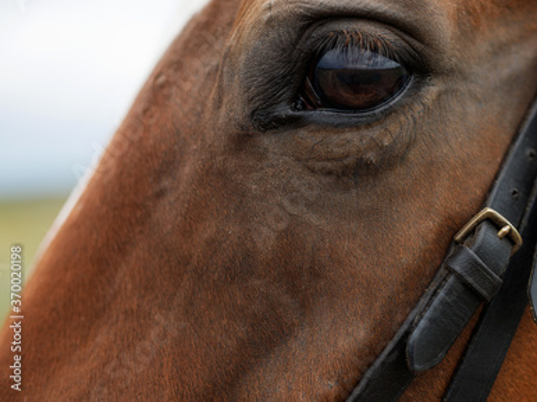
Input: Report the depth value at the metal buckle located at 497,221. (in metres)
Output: The range from the camera to the metal buckle located at 497,221 is 0.317 metres.
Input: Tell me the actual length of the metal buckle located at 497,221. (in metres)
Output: The longest visible dimension of the metal buckle located at 497,221 is 0.021 metres.
